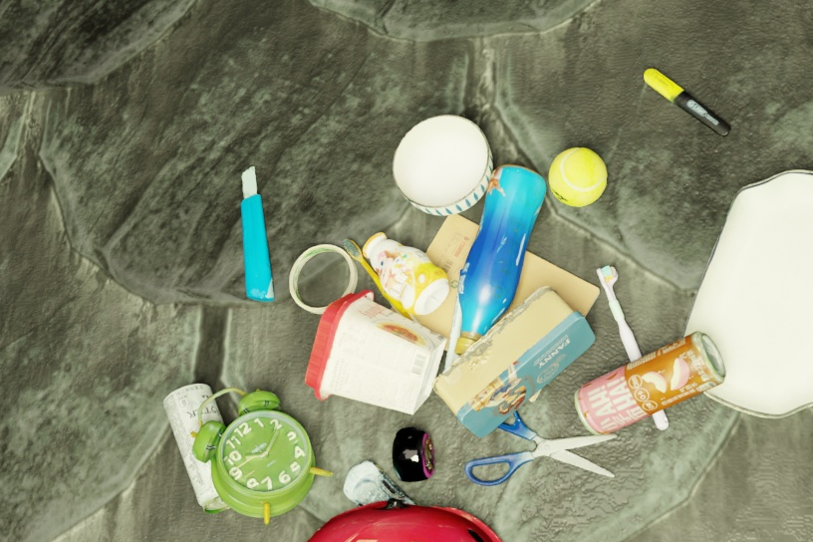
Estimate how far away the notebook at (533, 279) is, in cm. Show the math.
Opposite edges: (436, 233), (588, 313)
Real size across the line of sight ≈ 19.7 cm
Size in the image = sqrt((588 - 436)^2 + (313 - 233)^2) = 172 px
Focal length ≈ 910 px
Distance = focal length * real size / size in the image = 910 * 19.7 / 172 = 104.2 cm
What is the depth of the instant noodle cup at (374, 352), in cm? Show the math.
Opposite edges: (315, 337), (438, 370)
Real size across the line of sight ≈ 14.0 cm
Size in the image = sqrt((438 - 315)^2 + (370 - 337)^2) = 127 px
Distance = focal length * real size / size in the image = 910 * 14.0 / 127 = 100.3 cm
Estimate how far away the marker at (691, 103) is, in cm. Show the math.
Opposite edges: (644, 71), (729, 134)
Real size across the line of sight ≈ 12.0 cm
Size in the image = sqrt((729 - 644)^2 + (134 - 71)^2) = 106 px
Distance = focal length * real size / size in the image = 910 * 12.0 / 106 = 103.0 cm
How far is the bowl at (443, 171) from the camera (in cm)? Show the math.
Opposite edges: (392, 166), (493, 166)
Real size across the line of sight ≈ 11.9 cm
Size in the image = 493 - 392 = 101 px
Distance = focal length * real size / size in the image = 910 * 11.9 / 101 = 107.2 cm
